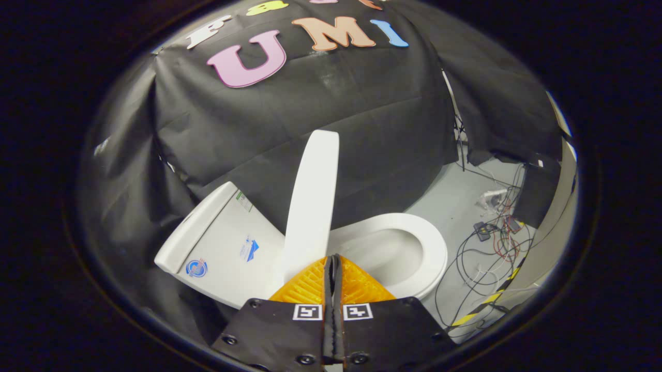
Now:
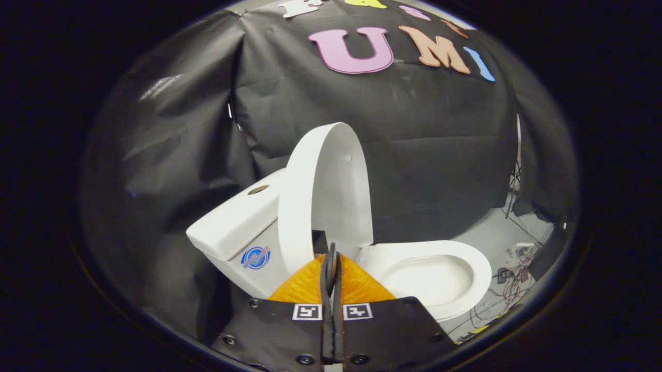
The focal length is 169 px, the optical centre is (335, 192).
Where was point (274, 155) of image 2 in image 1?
[206, 182]
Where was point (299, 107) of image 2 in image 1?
[213, 131]
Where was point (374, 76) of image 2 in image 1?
[272, 80]
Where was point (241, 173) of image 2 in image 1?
[183, 207]
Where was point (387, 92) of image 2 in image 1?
[285, 91]
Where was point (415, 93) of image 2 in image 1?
[313, 83]
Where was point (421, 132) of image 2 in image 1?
[330, 117]
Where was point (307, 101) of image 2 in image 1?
[218, 123]
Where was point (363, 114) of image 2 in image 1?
[268, 120]
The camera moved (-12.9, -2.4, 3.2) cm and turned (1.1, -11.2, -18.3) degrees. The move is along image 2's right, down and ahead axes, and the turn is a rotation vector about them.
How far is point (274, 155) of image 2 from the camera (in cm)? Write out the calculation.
Same point in image 1: (206, 182)
Lens distortion: too large to triangulate
Estimated depth ~ 57.9 cm
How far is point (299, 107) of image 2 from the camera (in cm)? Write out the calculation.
Same point in image 1: (213, 131)
Lens distortion: too large to triangulate
Estimated depth ~ 52.1 cm
